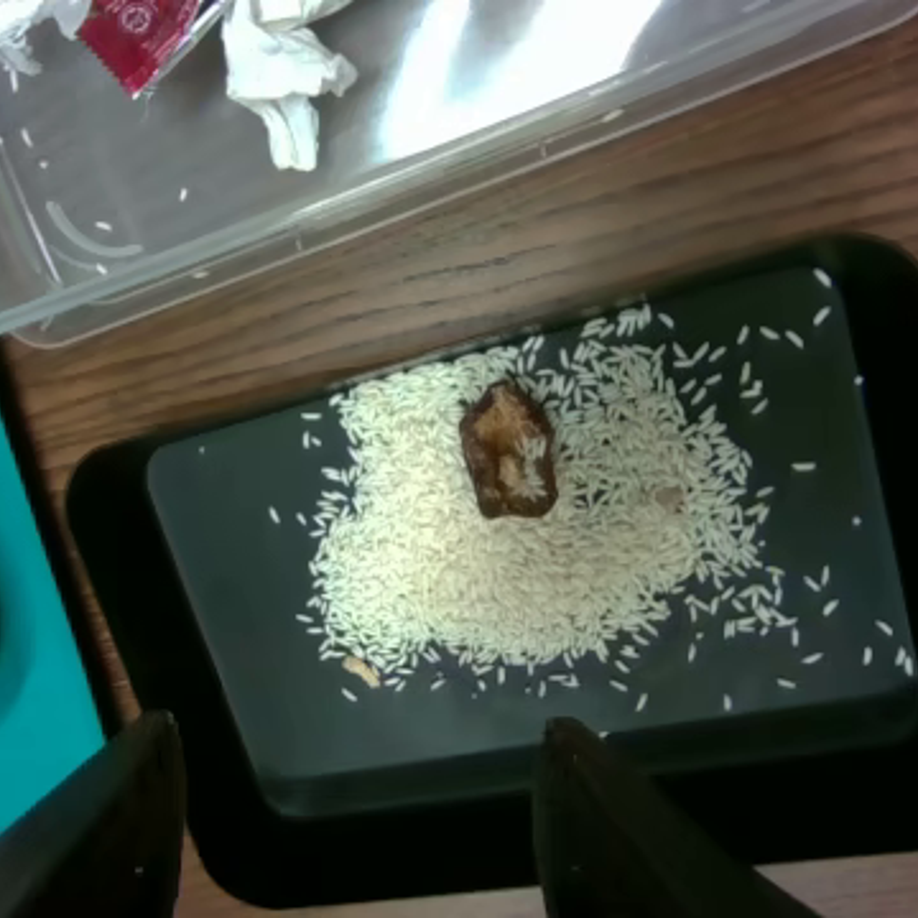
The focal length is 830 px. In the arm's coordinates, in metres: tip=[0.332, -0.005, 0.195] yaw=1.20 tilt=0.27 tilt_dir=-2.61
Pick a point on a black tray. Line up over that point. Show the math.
Black tray: at (358, 799)
Where the gripper would land: (476, 423)
Gap right in the image ≈ -0.041 m
Gap up in the image ≈ -0.164 m
Image right, in the arm's axes = (cos(yaw), sin(yaw)) = (cos(1.20), sin(1.20)) = (0.362, 0.932)
Image up, in the arm's axes = (-sin(yaw), cos(yaw)) = (-0.932, 0.362)
Move = gap right * image right + gap up * image up = -0.041 * (0.362, 0.932) + (-0.164) * (-0.932, 0.362) = (0.138, -0.098) m
New position = tip + move = (0.332, -0.005) + (0.138, -0.098) = (0.470, -0.103) m
Length of the move = sqrt(0.138^2 + (-0.098)^2) = 0.169 m
Lined up before the move (within 0.02 m)? 0.169 >= 0.02, so no
